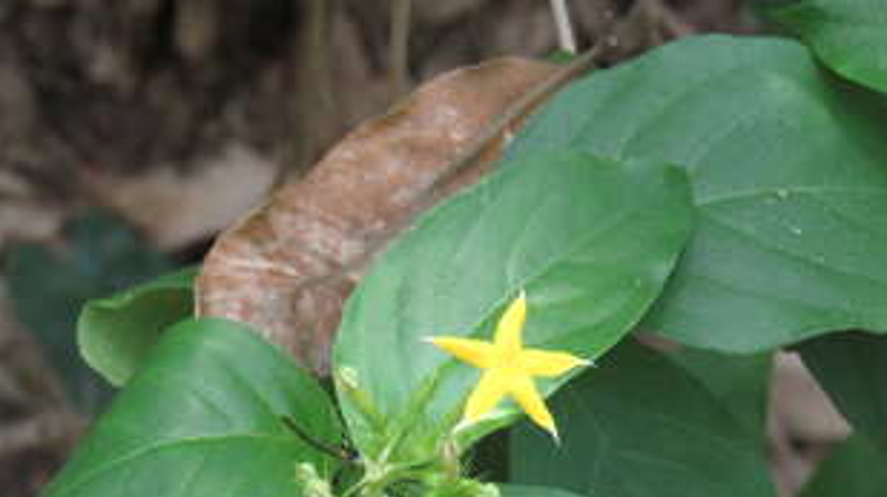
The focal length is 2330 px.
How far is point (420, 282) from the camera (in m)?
0.475
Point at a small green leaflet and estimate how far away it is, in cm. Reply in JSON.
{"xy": [147, 489], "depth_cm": 45.8}
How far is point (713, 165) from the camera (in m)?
0.509
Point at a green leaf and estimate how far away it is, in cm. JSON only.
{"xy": [799, 193], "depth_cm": 50.3}
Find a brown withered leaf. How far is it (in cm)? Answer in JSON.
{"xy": [365, 202], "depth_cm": 54.0}
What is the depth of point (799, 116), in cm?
50.8
